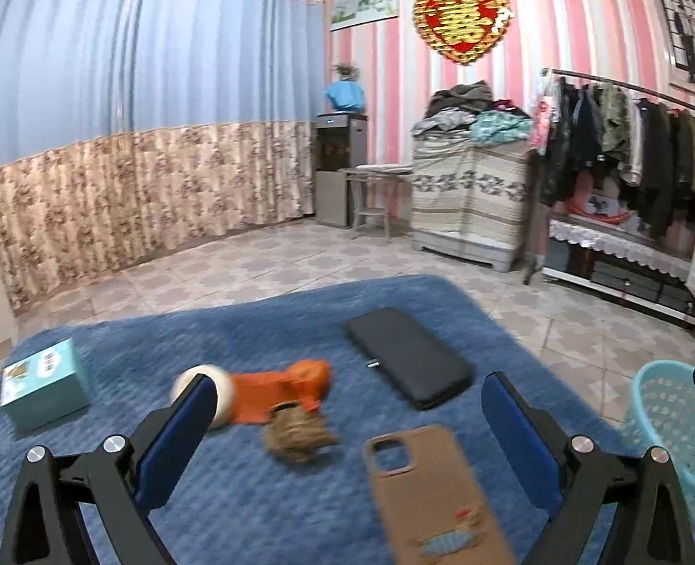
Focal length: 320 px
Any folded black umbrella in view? No
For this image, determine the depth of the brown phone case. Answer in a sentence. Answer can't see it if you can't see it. In camera coordinates, the brown phone case has a depth of 17.5 cm.
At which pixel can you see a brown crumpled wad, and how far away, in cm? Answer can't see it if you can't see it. (297,434), 21.9 cm
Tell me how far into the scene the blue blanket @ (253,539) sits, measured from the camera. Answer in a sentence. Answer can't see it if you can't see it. The camera depth at the blue blanket @ (253,539) is 16.0 cm.
